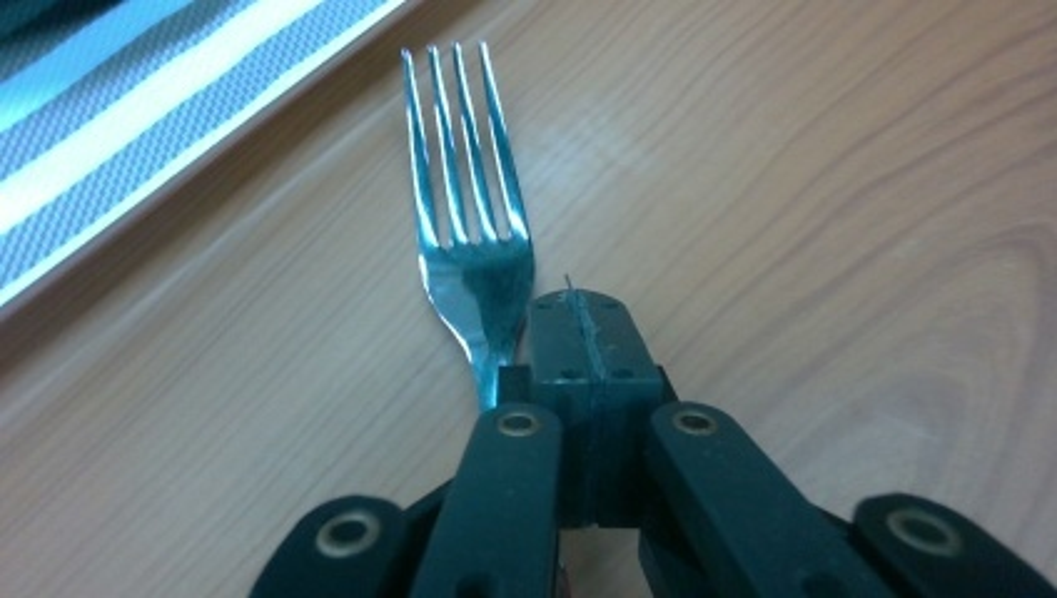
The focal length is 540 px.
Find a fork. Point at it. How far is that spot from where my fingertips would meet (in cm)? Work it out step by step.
Where the fingertips would meet: pixel (574, 335), depth ≈ 11.4 cm
Fork: pixel (479, 267), depth ≈ 10.7 cm
Forward = object depth - fingertip depth = 10.7 - 11.4 = -0.7 cm
Right of the fingertips ≈ -1.9 cm
Down from the fingertips ≈ -1.4 cm
Distance = sqrt(forward^2 + right^2 + down^2) = sqrt((-0.7)^2 + (-1.9)^2 + (-1.4)^2) = 2.5 cm
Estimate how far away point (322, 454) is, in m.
0.108
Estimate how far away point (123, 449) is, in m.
0.106
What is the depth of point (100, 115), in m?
0.129
